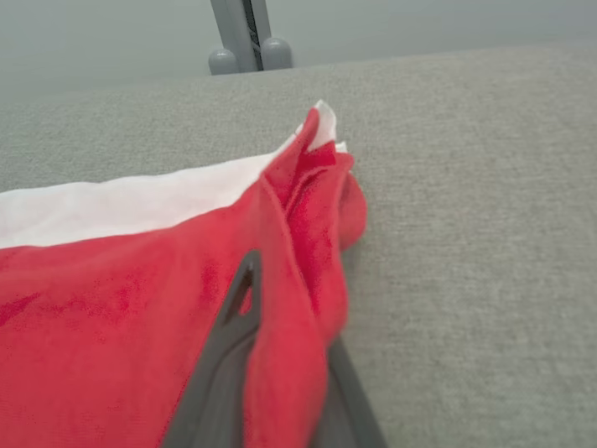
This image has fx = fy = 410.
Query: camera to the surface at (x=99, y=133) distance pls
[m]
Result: About 0.232 m.
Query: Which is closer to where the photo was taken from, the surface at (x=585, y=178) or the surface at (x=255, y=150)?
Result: The surface at (x=585, y=178).
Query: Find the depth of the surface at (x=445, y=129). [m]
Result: About 0.193 m.
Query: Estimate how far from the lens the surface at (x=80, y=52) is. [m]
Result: About 0.550 m.
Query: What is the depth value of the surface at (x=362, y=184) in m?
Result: About 0.172 m.
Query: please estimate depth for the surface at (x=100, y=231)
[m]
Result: About 0.153 m.
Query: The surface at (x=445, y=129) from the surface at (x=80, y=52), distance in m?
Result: About 0.547 m.
